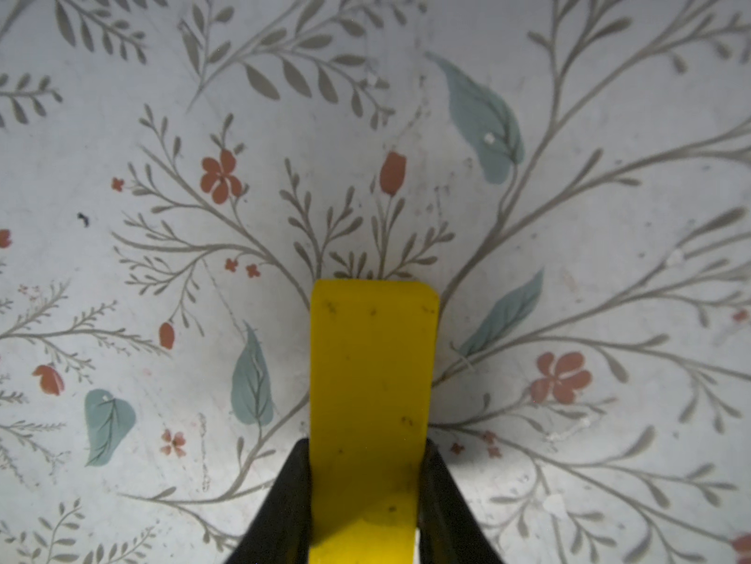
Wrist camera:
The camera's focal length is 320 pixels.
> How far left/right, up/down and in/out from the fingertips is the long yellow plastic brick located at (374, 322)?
To get to the long yellow plastic brick located at (374, 322): 0 millimeters right, 48 millimeters up and 3 millimeters back.
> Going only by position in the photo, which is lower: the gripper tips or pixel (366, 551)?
Pixel (366, 551) is lower in the photo.
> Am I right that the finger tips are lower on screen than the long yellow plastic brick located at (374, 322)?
Yes.
